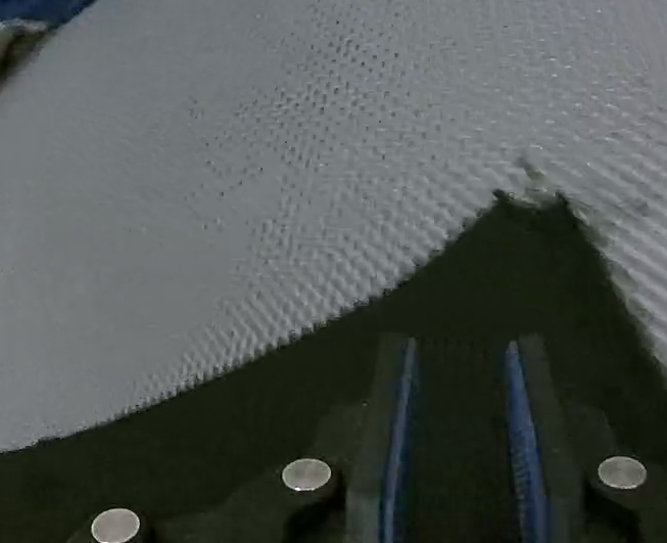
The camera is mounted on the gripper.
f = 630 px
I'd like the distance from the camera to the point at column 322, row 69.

~0.257 m.

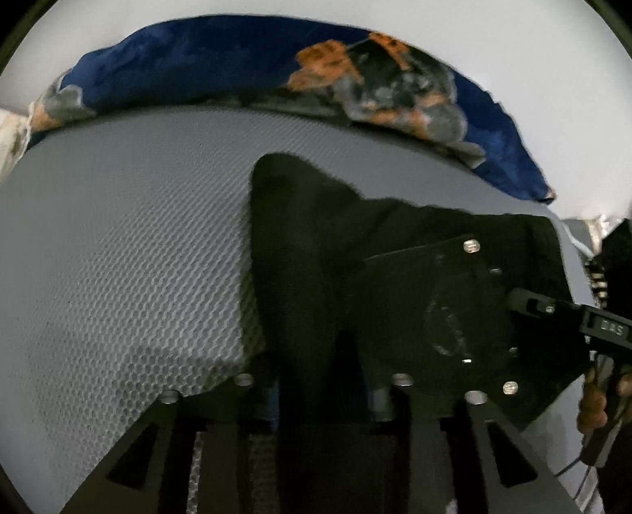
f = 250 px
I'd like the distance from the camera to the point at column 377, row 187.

~0.225 m.

